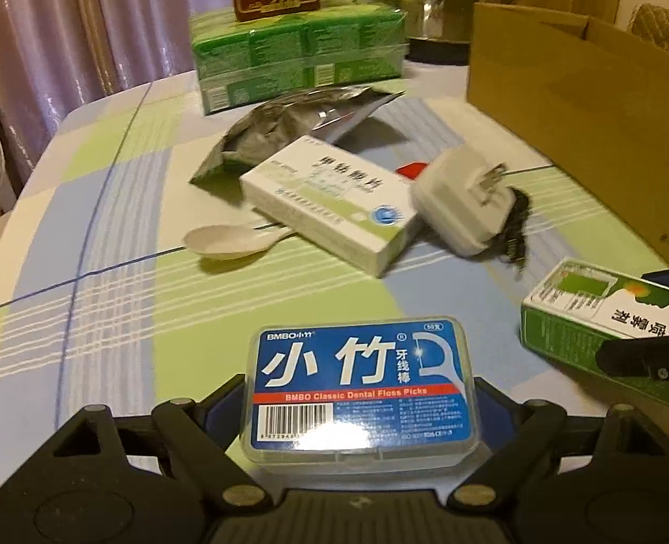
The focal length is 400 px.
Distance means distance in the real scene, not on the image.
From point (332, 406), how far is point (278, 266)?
14.7cm

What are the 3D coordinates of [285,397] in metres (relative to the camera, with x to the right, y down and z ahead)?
(-0.017, 0.042, 0.129)

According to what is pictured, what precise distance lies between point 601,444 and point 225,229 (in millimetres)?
255

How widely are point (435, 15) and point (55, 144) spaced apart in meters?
0.591

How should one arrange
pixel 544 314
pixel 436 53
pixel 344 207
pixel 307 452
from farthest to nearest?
1. pixel 436 53
2. pixel 344 207
3. pixel 544 314
4. pixel 307 452

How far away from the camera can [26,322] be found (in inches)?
9.33

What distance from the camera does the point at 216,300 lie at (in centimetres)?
24.3

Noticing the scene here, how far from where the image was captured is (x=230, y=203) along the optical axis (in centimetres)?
31.1

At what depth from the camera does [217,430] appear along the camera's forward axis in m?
0.109

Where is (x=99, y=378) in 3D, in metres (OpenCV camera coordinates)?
(-0.146, 0.063, 0.205)

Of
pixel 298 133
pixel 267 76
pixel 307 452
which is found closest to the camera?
pixel 307 452

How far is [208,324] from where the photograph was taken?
9.08 inches

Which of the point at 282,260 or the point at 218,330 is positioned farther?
the point at 282,260

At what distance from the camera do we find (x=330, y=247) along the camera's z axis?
0.849 feet

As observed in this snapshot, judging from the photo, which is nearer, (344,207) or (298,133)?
(344,207)

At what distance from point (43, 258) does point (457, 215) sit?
0.342 m

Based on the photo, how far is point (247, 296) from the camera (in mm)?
244

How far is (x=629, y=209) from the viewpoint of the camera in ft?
0.863

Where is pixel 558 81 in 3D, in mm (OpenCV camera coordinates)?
(198, -176, 285)

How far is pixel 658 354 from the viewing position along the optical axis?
0.385 feet

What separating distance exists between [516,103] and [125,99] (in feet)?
1.830

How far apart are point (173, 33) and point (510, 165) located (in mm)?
1324

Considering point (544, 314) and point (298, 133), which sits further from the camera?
point (298, 133)
